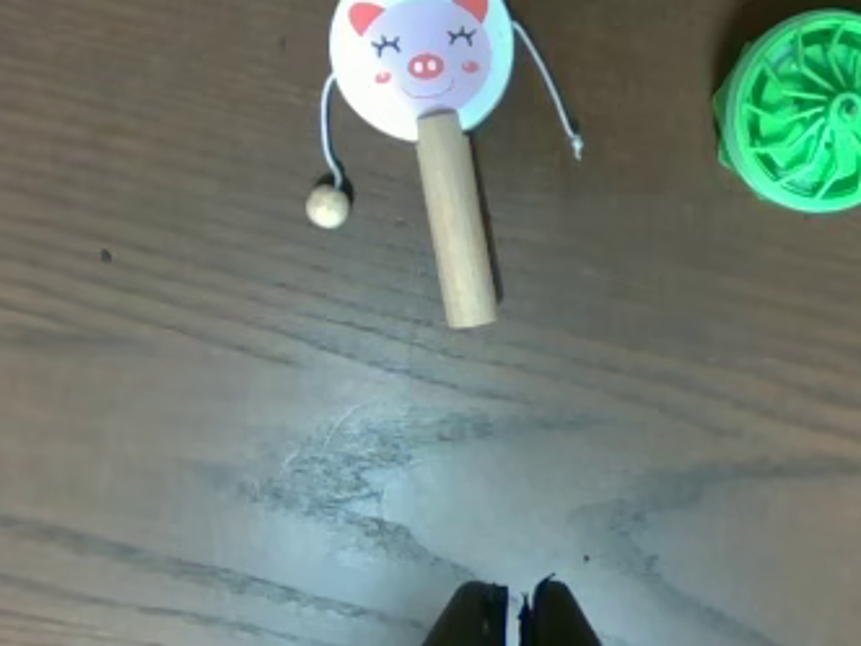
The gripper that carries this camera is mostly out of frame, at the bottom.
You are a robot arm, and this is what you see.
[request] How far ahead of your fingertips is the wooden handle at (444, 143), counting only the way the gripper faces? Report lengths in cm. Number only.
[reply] 16
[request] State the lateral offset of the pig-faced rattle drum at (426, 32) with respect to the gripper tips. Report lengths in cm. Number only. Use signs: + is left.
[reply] +2
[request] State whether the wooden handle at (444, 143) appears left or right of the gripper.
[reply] left
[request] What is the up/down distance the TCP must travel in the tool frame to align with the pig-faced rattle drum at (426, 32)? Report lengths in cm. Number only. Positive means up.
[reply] +4
